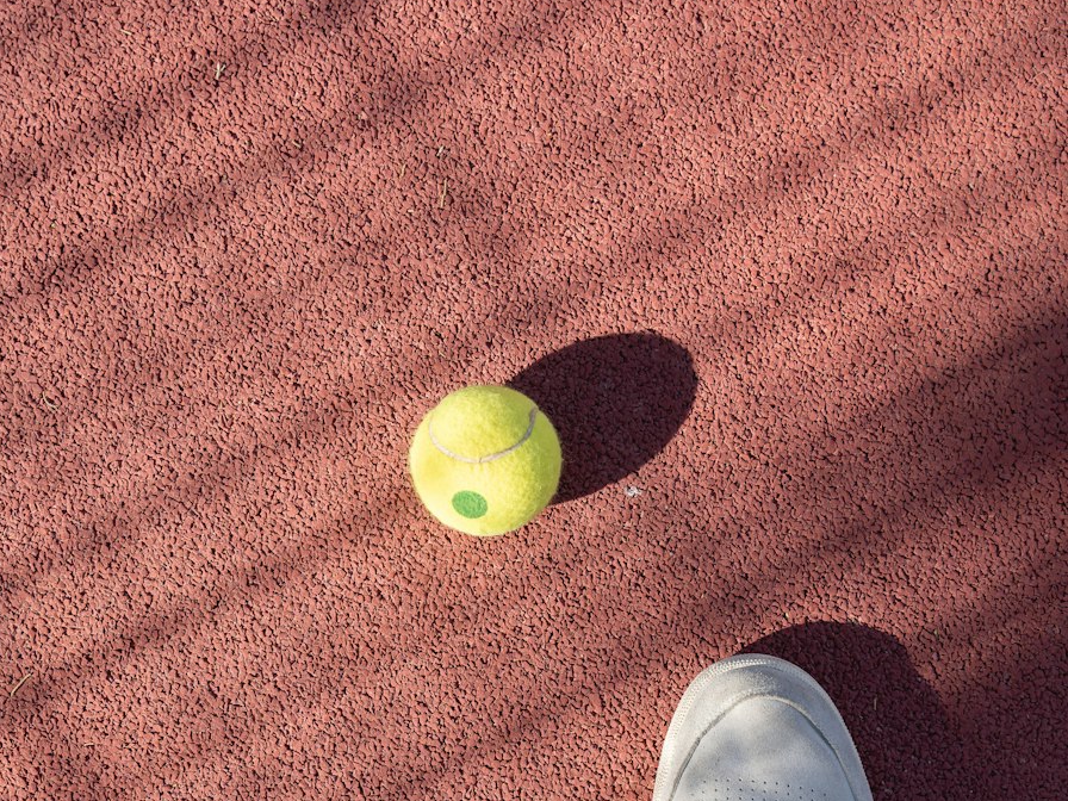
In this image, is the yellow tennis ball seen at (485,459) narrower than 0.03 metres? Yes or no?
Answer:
no
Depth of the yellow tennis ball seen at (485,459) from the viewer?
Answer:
698 millimetres or so.
